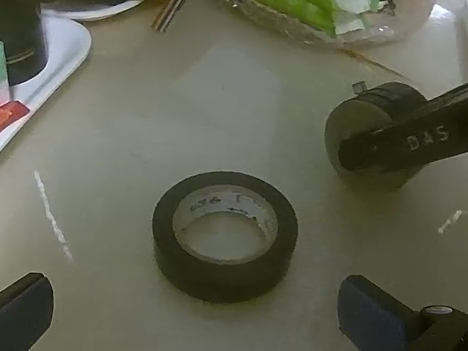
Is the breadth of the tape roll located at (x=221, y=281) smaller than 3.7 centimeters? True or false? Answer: false
